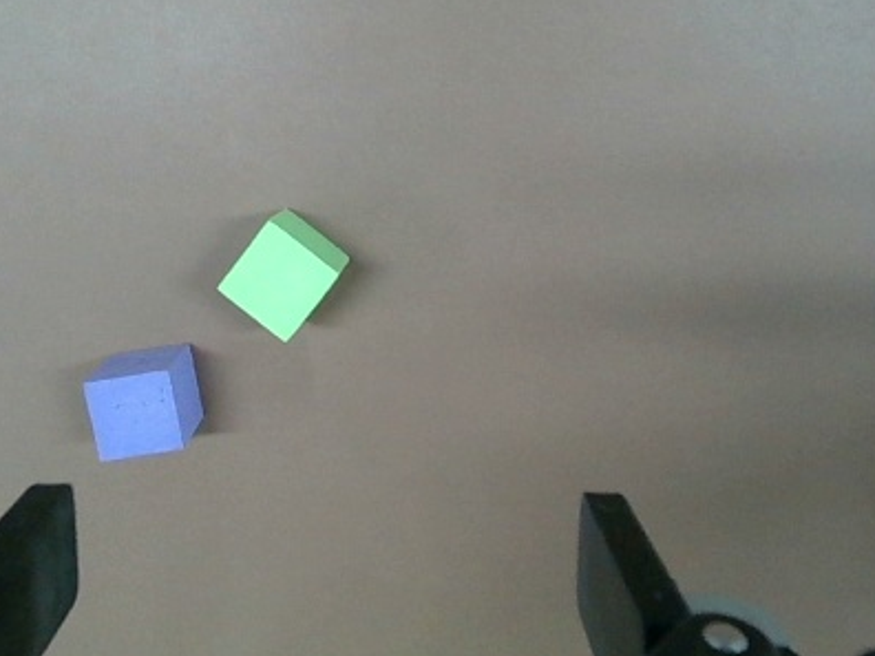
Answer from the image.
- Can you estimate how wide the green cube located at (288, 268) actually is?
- 6.1 cm
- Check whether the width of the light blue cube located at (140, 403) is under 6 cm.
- no
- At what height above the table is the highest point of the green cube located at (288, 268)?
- 6.0 cm
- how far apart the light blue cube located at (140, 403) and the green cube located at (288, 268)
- 14.4 cm
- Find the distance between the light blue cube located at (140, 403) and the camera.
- 59.4 cm
